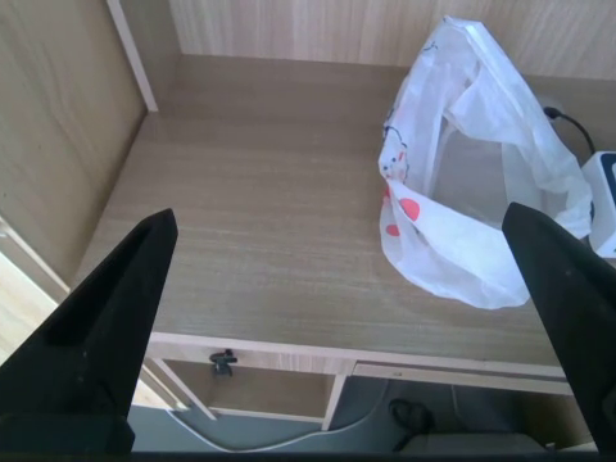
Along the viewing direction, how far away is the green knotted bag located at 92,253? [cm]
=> not in this picture
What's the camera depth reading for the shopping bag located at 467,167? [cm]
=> 54.4cm
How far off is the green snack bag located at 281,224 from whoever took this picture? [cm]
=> not in frame
